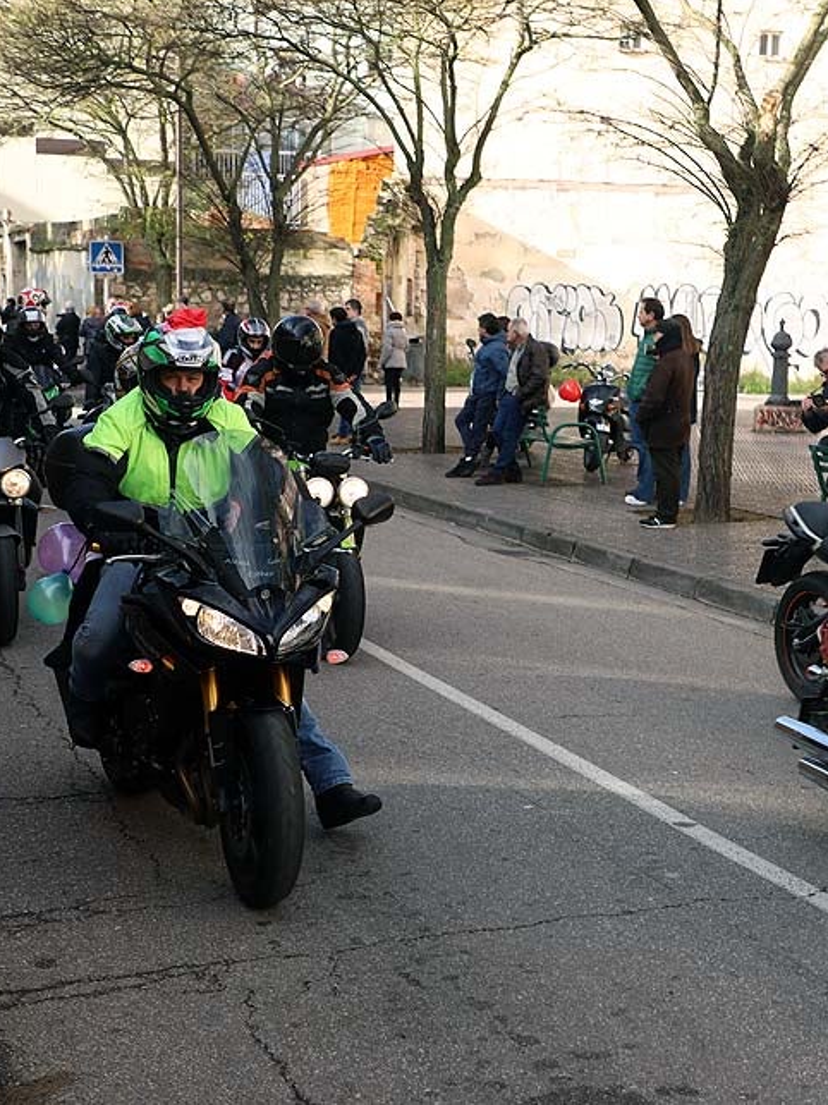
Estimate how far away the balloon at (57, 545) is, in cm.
585.9
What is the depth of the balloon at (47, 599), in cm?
583.6
